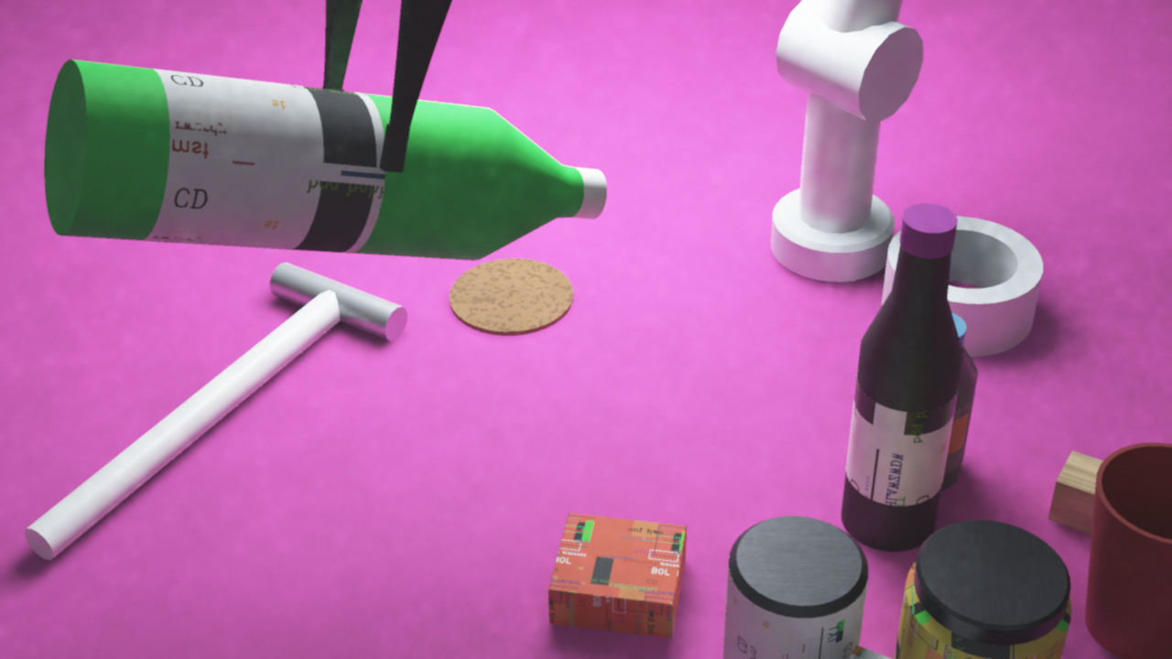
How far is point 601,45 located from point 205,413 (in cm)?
62.8

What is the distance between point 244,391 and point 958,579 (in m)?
0.519

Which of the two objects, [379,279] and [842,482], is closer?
[842,482]

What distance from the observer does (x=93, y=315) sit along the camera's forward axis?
3.980 feet

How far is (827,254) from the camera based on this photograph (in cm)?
121.4

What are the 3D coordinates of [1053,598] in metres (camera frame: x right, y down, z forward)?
(0.243, 0.140, 0.833)

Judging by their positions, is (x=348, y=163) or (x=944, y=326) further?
(x=944, y=326)

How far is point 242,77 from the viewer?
59.31 inches

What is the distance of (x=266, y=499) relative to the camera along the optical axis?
3.447ft

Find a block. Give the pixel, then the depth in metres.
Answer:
(1075,492), 1.003 metres

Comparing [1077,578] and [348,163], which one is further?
[1077,578]

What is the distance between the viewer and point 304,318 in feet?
3.821

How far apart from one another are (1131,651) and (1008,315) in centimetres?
29.2

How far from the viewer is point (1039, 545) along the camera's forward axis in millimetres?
863

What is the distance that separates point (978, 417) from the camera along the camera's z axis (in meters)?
1.105

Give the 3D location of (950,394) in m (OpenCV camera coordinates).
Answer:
(0.214, 0.038, 0.939)

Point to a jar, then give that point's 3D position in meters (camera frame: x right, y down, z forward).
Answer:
(985, 596), at (0.208, 0.139, 0.835)

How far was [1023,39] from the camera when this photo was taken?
60.82 inches
